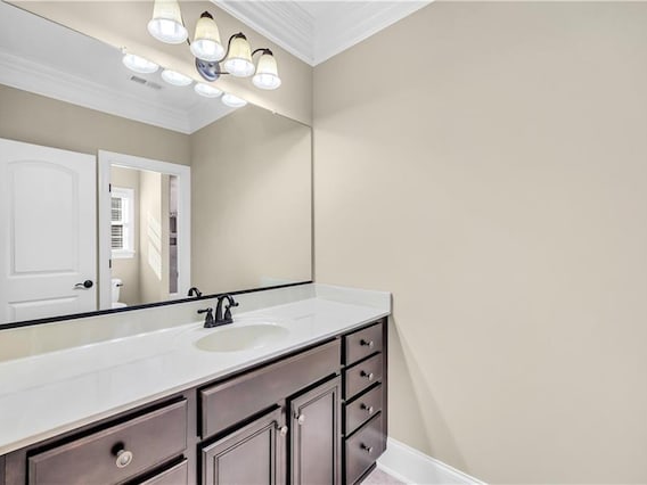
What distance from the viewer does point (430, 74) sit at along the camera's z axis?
1580mm

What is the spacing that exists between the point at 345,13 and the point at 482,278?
5.65ft

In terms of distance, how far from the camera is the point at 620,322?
1.13 meters

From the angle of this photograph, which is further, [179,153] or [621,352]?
[179,153]

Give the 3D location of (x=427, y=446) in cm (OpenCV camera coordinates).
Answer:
(53, 106, 158)

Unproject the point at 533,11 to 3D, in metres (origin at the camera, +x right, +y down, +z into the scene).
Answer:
(0.86, -0.95, 1.28)

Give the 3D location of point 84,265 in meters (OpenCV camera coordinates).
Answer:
(-0.96, 0.09, 1.16)

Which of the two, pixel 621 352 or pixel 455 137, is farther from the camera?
pixel 455 137

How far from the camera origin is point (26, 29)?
3.39 ft

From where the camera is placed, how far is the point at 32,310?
1023 mm

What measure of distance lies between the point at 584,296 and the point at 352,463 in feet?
4.10

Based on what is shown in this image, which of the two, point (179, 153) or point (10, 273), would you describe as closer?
point (10, 273)

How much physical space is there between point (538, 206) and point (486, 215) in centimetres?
19

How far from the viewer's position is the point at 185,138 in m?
1.48

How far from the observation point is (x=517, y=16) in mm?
1323

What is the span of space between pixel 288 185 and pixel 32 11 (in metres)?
1.36

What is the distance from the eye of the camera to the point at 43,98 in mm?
1060

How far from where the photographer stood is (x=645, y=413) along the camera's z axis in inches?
42.8

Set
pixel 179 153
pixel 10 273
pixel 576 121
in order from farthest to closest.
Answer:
pixel 179 153 > pixel 576 121 > pixel 10 273

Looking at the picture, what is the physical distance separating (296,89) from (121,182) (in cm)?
129

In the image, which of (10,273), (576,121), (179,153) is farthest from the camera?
(179,153)

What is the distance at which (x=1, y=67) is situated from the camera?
0.98m

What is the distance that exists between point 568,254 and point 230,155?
5.51ft
